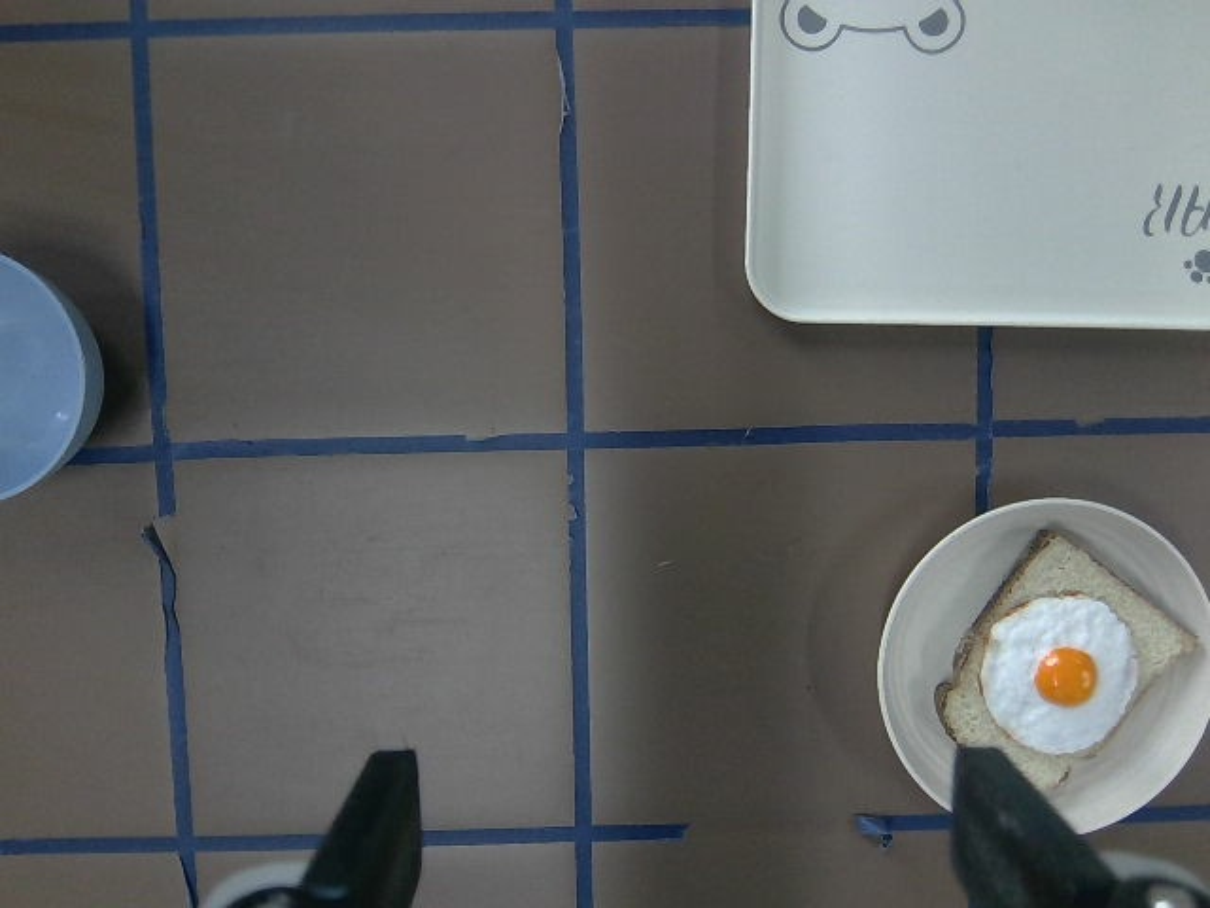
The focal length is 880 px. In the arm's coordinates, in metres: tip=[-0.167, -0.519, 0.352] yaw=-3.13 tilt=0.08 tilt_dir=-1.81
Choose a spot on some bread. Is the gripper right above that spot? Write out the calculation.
Bread: pixel (1052, 568)
Spot straight below the gripper: (624, 536)
Gap right in the image ≈ 0.244 m
Gap up in the image ≈ -0.022 m
Image right, in the arm's axes = (cos(yaw), sin(yaw)) = (cos(-3.13), sin(-3.13)) = (-1.000, -0.012)
Image up, in the arm's axes = (-sin(yaw), cos(yaw)) = (0.012, -1.000)
Move = gap right * image right + gap up * image up = 0.244 * (-1.000, -0.012) + (-0.022) * (0.012, -1.000) = (-0.244, 0.019) m
Target = tip + move = (-0.167, -0.519) + (-0.244, 0.019) = (-0.411, -0.500) m
Distance to move = sqrt((-0.244)^2 + 0.019^2) = 0.245 m
Lined up (within 0.02 m)? 0.245 >= 0.02, so no
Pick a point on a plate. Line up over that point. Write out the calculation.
Plate: pixel (959, 576)
Spot straight below the gripper: (624, 536)
Gap right in the image ≈ 0.198 m
Gap up in the image ≈ -0.027 m
Image right, in the arm's axes = (cos(yaw), sin(yaw)) = (cos(-3.13), sin(-3.13)) = (-1.000, -0.012)
Image up, in the arm's axes = (-sin(yaw), cos(yaw)) = (0.012, -1.000)
Move = gap right * image right + gap up * image up = 0.198 * (-1.000, -0.012) + (-0.027) * (0.012, -1.000) = (-0.198, 0.025) m
Target = tip + move = (-0.167, -0.519) + (-0.198, 0.025) = (-0.365, -0.494) m
Distance to move = sqrt((-0.198)^2 + 0.025^2) = 0.200 m
Already lined up (within 0.02 m)? 0.200 >= 0.02, so no
